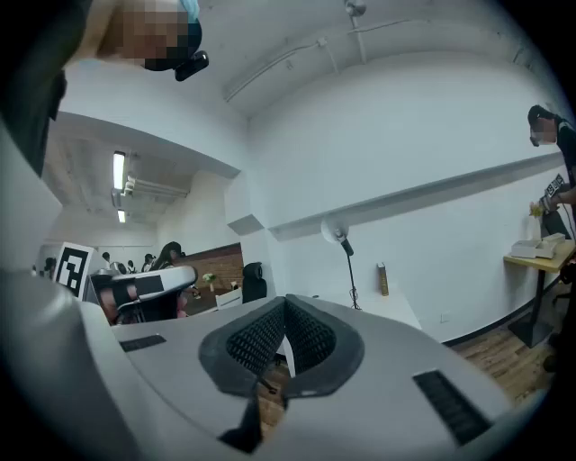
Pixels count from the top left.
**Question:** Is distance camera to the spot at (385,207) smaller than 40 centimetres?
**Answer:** No.

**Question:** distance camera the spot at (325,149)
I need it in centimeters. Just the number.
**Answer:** 111

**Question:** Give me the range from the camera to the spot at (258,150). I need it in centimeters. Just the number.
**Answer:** 154

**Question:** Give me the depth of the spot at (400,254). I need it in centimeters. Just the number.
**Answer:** 91

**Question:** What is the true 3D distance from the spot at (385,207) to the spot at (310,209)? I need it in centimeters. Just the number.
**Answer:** 64

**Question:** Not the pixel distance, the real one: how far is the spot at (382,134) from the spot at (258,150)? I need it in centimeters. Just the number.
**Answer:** 134

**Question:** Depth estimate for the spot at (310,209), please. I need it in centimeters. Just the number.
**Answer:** 116

